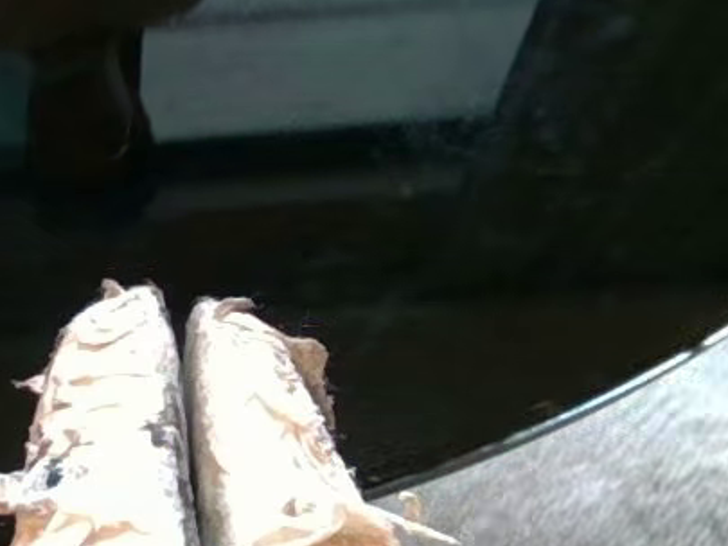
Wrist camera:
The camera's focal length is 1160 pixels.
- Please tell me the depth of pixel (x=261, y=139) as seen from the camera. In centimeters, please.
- about 34.3 centimeters
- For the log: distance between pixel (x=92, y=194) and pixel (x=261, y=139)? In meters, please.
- about 0.053 meters
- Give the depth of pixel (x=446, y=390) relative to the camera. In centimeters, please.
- about 31.2 centimeters
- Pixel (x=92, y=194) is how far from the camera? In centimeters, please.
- about 32.1 centimeters
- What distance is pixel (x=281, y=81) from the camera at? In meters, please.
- about 0.355 meters
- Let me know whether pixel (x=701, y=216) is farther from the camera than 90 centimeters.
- no
